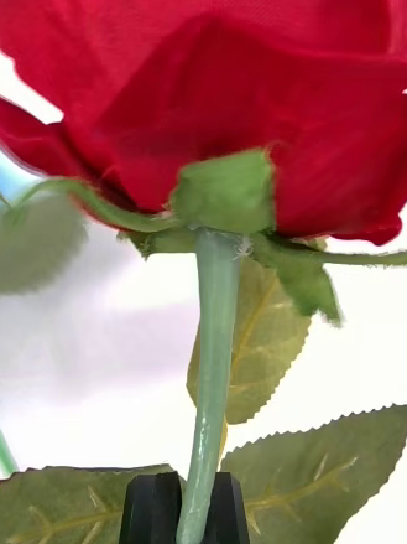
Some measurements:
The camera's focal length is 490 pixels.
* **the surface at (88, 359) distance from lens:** 22 cm
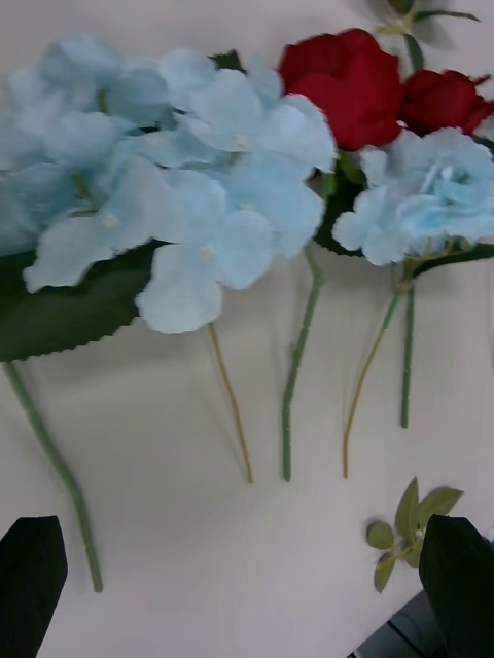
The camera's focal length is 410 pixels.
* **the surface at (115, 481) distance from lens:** 25 cm
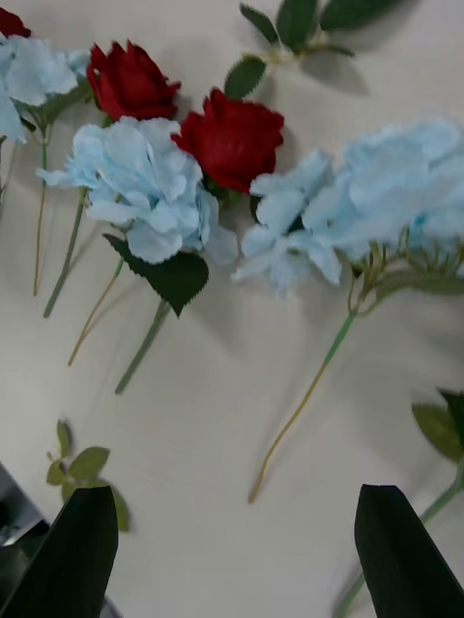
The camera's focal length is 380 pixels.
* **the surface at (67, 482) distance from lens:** 45 cm
